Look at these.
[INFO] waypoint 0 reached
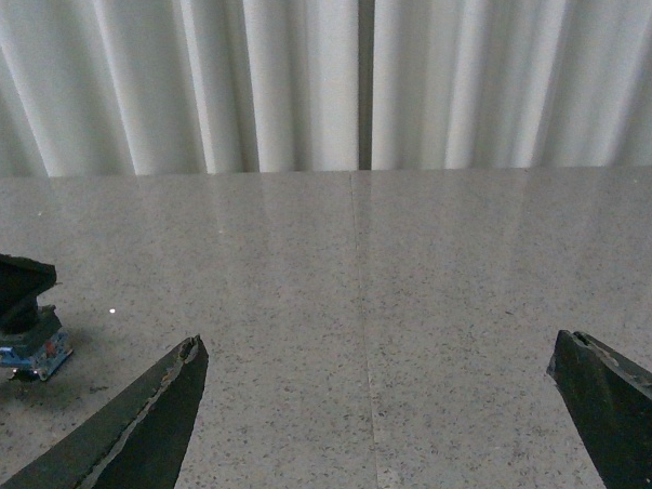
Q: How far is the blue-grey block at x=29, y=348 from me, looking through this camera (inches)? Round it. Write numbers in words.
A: Eleven inches
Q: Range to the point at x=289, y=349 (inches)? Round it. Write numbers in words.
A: Thirteen inches
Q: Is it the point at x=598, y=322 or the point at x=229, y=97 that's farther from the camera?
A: The point at x=229, y=97
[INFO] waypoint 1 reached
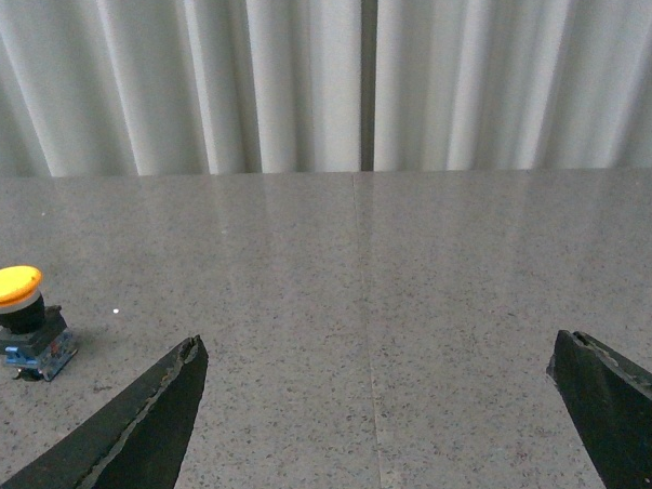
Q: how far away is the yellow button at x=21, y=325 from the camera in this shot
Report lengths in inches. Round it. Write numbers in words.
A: Eleven inches
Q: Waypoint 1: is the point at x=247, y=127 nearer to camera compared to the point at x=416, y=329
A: Nope
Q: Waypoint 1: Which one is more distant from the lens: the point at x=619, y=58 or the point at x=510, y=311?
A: The point at x=619, y=58
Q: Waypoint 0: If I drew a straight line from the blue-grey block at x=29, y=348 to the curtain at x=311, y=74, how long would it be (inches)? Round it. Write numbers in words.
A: Twenty inches
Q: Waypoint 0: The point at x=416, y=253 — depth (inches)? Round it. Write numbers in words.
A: Seventeen inches
